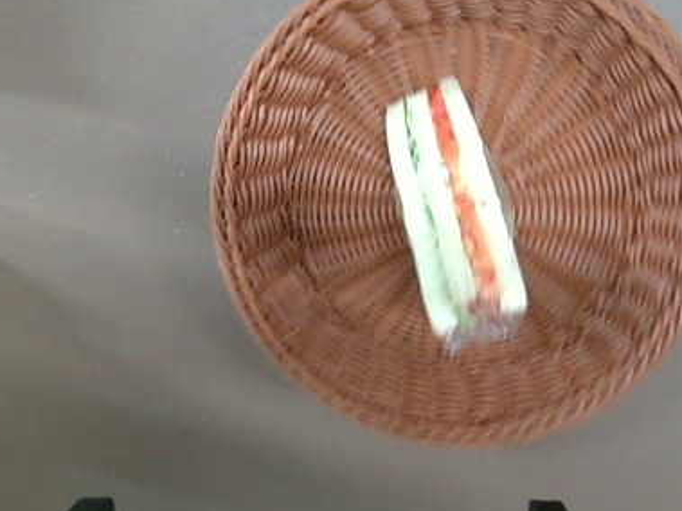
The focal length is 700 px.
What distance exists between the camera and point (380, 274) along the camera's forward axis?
1.499 ft

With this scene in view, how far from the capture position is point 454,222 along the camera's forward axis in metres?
0.356

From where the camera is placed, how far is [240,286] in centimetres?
43.0

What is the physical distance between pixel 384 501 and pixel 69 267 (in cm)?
28.3

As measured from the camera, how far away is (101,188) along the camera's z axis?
0.483m

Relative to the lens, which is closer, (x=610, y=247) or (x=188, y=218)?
(x=610, y=247)

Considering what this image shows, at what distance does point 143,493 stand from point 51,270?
183 millimetres

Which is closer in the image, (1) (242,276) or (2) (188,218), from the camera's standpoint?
(1) (242,276)

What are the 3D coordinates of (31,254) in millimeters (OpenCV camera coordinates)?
(-217, 0, 502)

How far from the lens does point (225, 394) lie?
0.507 metres

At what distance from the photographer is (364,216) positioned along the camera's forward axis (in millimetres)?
448

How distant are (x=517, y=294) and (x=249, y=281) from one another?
17.1 centimetres

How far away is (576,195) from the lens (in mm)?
422

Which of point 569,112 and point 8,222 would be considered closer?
point 569,112

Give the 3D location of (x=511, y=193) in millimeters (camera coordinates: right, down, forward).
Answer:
(104, -37, 420)

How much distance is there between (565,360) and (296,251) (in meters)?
0.187

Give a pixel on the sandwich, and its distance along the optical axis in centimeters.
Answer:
(454,225), 35.5 centimeters

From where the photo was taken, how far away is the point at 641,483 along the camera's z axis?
1.566ft
